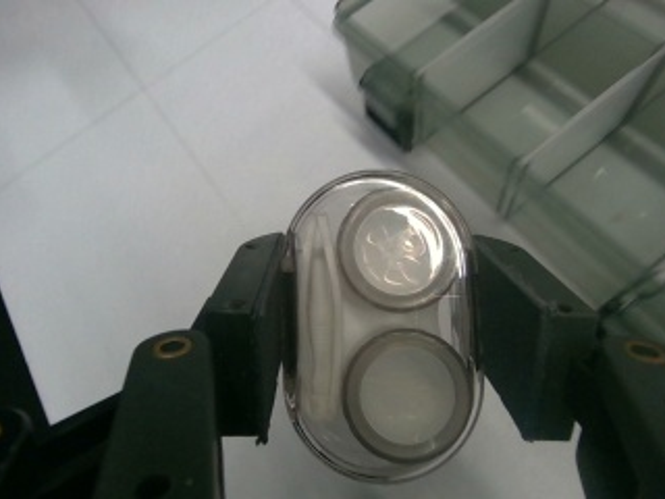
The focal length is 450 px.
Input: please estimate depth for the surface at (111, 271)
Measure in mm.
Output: 200 mm
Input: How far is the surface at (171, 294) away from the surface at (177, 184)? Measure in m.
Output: 0.054 m
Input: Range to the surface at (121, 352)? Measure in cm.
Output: 18.5 cm
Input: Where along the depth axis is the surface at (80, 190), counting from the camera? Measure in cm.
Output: 22.0 cm
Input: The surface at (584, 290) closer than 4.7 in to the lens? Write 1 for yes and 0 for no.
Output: 0
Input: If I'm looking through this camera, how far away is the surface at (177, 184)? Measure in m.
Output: 0.211 m
